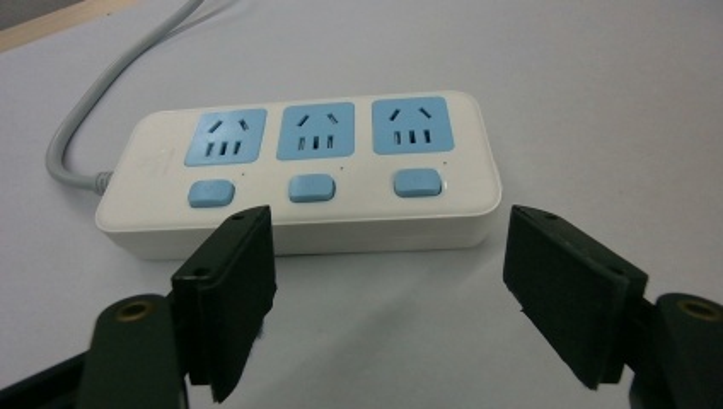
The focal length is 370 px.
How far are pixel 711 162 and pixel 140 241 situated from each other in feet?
0.884

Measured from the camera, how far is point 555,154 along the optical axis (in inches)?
7.51

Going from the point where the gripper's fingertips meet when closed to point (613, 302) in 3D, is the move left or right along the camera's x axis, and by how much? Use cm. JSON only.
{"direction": "right", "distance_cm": 3.5}

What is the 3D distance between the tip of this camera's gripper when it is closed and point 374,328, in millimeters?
55

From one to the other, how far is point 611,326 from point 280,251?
12.6cm

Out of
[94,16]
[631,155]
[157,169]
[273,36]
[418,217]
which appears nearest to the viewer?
[418,217]

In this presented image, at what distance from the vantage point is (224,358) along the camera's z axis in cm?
7.0

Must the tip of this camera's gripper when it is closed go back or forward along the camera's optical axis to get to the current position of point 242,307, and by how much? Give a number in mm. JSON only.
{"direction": "back", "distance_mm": 36}

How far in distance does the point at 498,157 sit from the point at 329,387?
0.136 meters

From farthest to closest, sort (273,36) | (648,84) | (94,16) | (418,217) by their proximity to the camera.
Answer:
(94,16) > (273,36) > (648,84) > (418,217)

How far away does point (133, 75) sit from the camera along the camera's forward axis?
0.846ft

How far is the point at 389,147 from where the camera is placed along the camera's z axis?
0.524ft

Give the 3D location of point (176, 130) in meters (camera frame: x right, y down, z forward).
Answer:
(-0.089, -0.036, 0.178)

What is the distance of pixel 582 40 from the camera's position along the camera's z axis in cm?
24.2

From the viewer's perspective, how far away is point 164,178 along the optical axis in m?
0.162

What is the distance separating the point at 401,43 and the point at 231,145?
0.484 feet

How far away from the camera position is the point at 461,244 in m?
0.158

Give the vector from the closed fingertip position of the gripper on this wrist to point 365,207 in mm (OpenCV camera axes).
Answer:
(-8, -7, 31)

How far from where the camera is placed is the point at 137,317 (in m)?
0.064

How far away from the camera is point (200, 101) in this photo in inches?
9.30

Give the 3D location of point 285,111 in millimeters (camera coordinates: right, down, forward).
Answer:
(-37, -45, 178)

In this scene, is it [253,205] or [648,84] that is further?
[648,84]

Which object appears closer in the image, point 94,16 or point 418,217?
point 418,217

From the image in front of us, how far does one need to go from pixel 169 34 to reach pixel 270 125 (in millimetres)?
179

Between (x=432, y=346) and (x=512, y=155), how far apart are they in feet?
0.351

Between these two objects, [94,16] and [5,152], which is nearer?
[5,152]

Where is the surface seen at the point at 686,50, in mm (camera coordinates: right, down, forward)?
(203, -97, 230)
